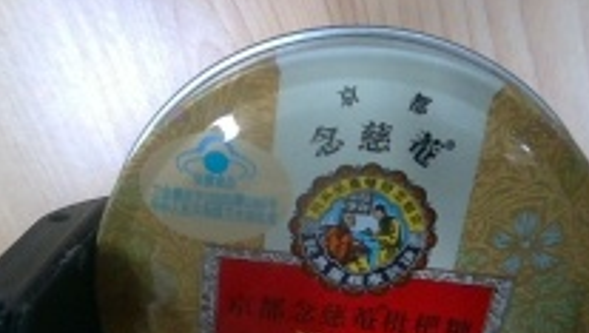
**Need to know the nearer one: the round gold herbal-candy tin at (359,266) or point (75,186). Use a full sentence.**
Looking at the round gold herbal-candy tin at (359,266) and point (75,186), what sits nearer the lens is the round gold herbal-candy tin at (359,266).

**what is distance of point (442,129) to the camera
Report lengths in cm. No need to be exact. Tell me briefly.**
From the lens, point (442,129) is about 7 cm away.

**Please tell me the depth of point (240,98) as seen from the camera. Report lengths in cm. No need to be exact. Use a full sentence.**
The estimated depth of point (240,98) from the camera is 7 cm.

**Estimate how far point (240,98) lies from point (405,169) in the physical scene. Report lengths in cm. No need to be exact. Tell me briefly.**
The estimated distance from point (240,98) to point (405,169) is 2 cm.

**Is point (328,209) less than 20 cm out from the lens?**
yes

